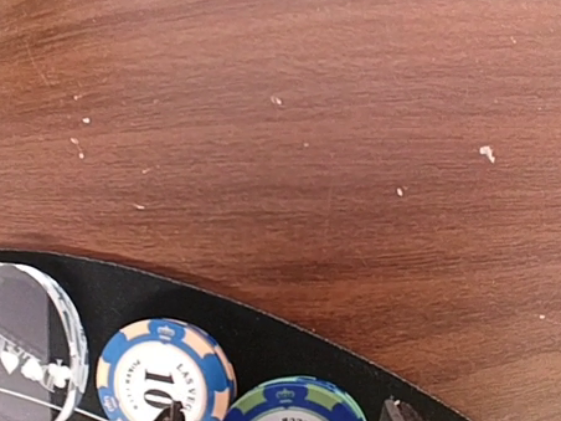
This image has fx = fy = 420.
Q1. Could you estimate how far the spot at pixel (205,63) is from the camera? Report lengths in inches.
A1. I'd say 5 in.

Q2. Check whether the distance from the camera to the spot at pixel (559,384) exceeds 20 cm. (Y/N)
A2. N

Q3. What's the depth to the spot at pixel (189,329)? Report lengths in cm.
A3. About 11 cm from the camera.

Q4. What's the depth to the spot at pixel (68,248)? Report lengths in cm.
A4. Approximately 13 cm.

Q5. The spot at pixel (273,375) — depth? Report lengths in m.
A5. It's about 0.11 m away.

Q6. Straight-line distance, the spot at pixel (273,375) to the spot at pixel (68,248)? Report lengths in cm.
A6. 8 cm

